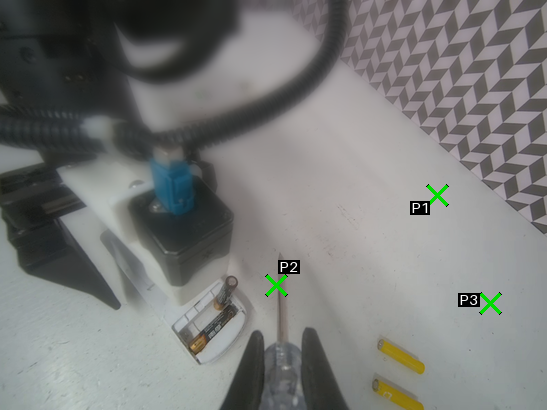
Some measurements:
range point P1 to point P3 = 15.6 cm.
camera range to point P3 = 27.1 cm.
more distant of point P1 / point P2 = Point P1.
